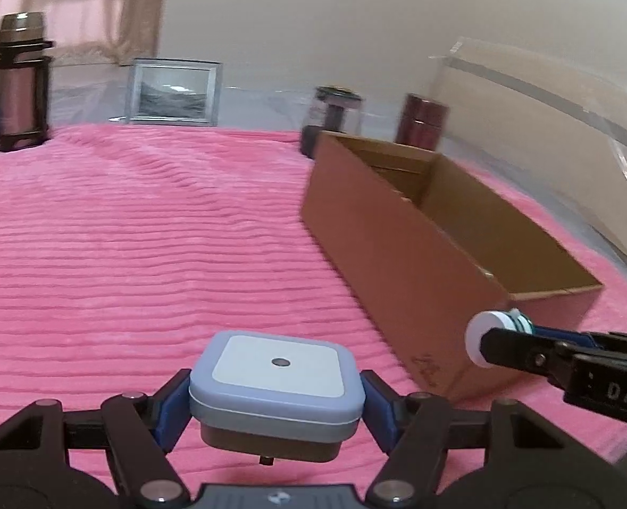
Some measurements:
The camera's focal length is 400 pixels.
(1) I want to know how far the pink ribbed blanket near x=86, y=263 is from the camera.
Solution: 379 millimeters.
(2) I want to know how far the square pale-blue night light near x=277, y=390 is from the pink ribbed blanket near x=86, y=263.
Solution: 353 millimeters.
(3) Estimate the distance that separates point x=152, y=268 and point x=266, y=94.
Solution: 1147 millimeters.
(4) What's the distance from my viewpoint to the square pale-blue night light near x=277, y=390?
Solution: 117 millimeters.
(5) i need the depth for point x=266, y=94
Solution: 1377 millimeters.
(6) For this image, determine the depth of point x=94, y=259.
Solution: 390 millimeters.
